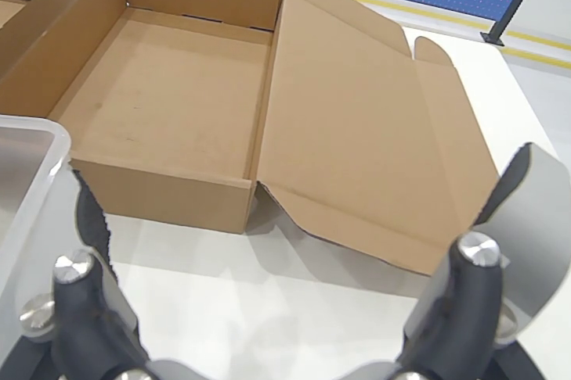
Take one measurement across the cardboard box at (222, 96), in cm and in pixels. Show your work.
Actual span ≈ 48.2 cm
Opposite edges: (21, 58), (487, 148)
Apparent span = √((487 − 21)² + (148 − 58)²) = 475 px
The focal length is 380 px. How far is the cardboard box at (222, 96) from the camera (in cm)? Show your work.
Distance = focal length × actual span / apparent span = 380 × 48.2 / 475 = 38.6 cm
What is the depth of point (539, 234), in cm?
7.6
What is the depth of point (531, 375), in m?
0.072
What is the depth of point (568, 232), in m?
0.076
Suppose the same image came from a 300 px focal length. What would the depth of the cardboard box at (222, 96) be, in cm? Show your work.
Distance = focal length × actual span / apparent span = 300 × 48.2 / 475 = 30.4 cm
